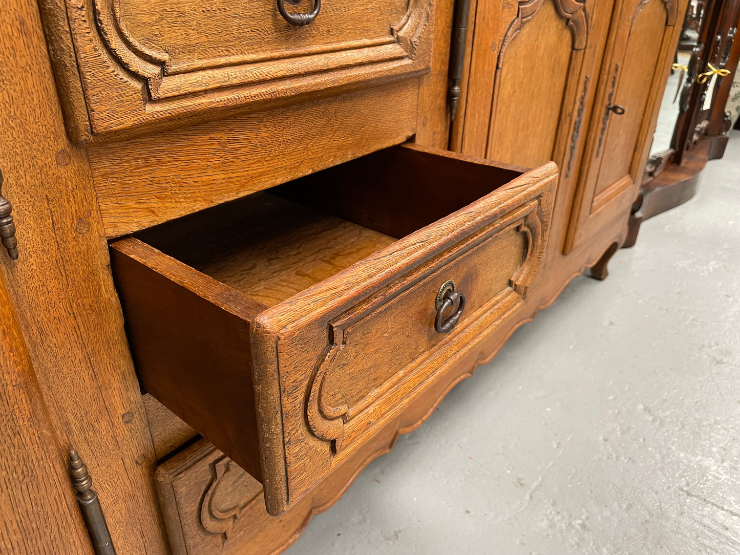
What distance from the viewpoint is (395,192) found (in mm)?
882

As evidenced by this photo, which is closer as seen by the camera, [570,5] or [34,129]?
[34,129]

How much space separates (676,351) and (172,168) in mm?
1538

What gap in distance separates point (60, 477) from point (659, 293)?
6.11 ft

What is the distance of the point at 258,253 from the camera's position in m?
0.83

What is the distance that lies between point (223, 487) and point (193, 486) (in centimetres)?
7

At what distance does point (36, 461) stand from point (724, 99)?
3.30 meters

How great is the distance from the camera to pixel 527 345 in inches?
64.8

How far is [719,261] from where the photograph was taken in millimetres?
2113

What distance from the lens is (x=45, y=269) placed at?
501mm

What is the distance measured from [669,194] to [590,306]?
3.10 ft

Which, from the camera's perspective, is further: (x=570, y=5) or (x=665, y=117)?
(x=665, y=117)

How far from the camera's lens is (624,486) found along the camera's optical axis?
1.21 metres

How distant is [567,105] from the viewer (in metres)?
1.25

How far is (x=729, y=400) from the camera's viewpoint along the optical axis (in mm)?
1455

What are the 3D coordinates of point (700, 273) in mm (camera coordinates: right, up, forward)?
(1177, 14, 2029)

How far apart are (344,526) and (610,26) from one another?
120cm

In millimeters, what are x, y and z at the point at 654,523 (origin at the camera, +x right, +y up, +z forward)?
(563, -487, 1130)

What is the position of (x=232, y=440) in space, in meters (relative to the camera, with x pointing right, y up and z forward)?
(-0.13, -0.15, 0.53)

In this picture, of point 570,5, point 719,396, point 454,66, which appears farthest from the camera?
point 719,396

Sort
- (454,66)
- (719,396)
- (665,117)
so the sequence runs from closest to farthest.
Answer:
(454,66)
(719,396)
(665,117)

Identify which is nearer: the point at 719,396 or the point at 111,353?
the point at 111,353

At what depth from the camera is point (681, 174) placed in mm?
2496
